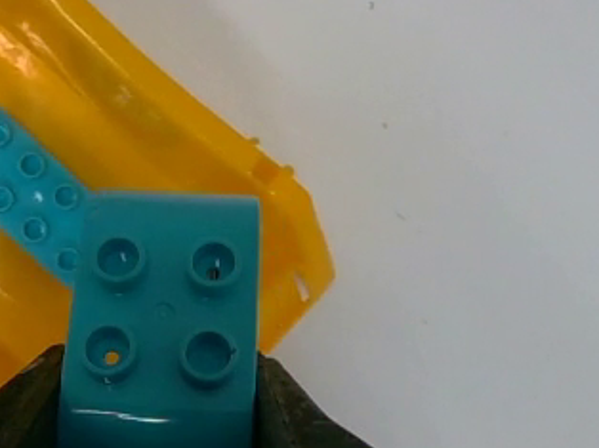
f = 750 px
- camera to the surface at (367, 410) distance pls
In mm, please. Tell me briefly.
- About 331mm from the camera.
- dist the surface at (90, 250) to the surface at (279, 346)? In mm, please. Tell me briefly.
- Best guess: 199mm.
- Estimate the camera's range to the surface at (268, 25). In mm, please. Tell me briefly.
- Close to 316mm.
